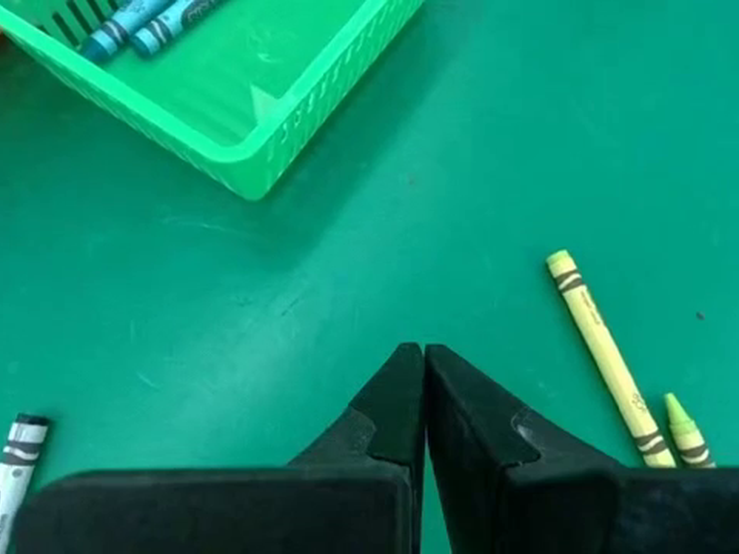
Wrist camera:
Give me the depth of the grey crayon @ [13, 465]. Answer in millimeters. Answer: Somewhere near 150 millimeters.
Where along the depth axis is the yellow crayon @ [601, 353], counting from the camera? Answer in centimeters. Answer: 17.8 centimeters or so.
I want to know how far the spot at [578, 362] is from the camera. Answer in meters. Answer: Its depth is about 0.182 meters.
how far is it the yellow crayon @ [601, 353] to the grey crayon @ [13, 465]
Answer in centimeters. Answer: They're about 19.6 centimeters apart.
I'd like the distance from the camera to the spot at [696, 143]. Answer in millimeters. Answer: I'd estimate 216 millimeters.
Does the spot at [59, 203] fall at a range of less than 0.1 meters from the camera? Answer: no
